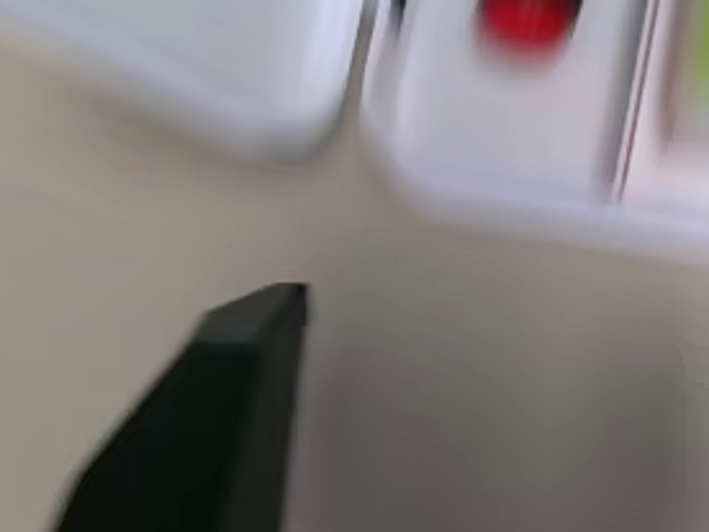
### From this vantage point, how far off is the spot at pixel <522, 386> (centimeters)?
Around 17.6 centimeters.

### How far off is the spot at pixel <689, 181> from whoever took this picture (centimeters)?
It's roughly 17.2 centimeters from the lens.

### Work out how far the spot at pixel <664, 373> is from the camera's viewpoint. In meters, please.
0.169 meters.

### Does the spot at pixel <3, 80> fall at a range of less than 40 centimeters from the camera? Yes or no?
Yes.

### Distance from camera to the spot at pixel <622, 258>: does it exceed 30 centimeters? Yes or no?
No.

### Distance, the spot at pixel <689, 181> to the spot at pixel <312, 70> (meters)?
The distance is about 0.069 meters.

